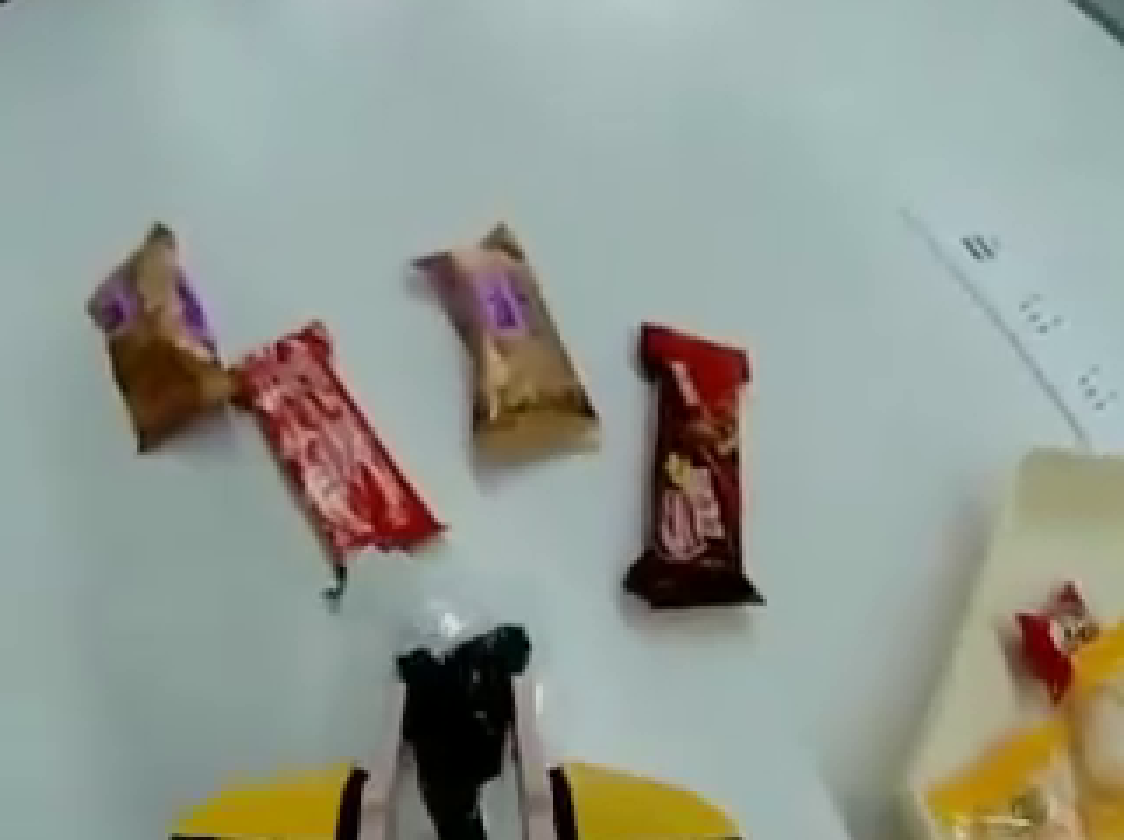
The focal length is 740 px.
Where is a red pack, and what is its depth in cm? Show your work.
Pixel: (362, 505)
Endpoints: (287, 477), (371, 428)
Apparent size = sqrt((371 - 287)^2 + (477 - 428)^2) = 97 px
Actual size: about 2.7 cm
Depth = focal length * actual size / apparent size = 740 * 2.7 / 97 = 20.6 cm
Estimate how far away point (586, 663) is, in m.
0.182
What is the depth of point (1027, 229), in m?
0.280
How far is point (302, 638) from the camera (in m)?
0.186
